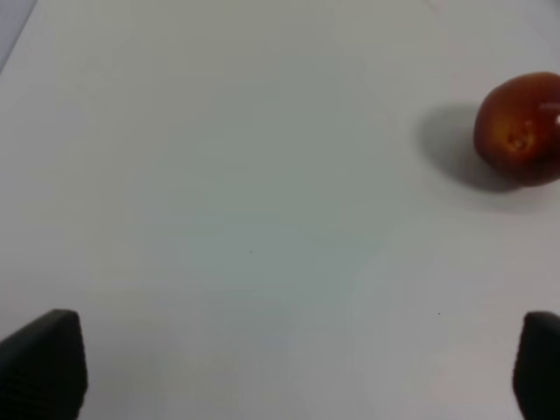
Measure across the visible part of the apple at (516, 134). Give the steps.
Real span ~ 7.2 cm
Endpoints: (516, 77), (516, 183)
Span in the image = 183 - 77 = 106 px
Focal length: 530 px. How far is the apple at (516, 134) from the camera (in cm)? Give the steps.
Distance from the camera = focal length * real span / span in the image = 530 * 7.2 / 106 = 36.0 cm
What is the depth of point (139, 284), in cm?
35.1
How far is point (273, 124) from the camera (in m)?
0.423
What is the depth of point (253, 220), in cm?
37.8
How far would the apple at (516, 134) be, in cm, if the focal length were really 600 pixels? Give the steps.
Distance from the camera = focal length * real span / span in the image = 600 * 7.2 / 106 = 40.8 cm
